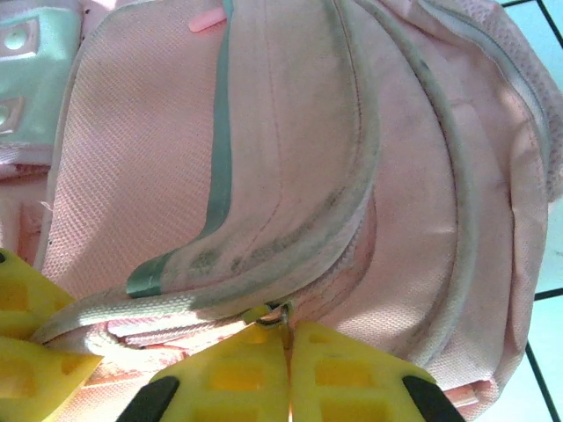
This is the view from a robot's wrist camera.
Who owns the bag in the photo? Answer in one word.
Unknown
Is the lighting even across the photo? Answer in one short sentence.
No, there are bright patches and shadows across the scene.
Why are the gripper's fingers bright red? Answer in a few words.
They're yellow, not red.
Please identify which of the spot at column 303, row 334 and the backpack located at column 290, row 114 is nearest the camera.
The spot at column 303, row 334.
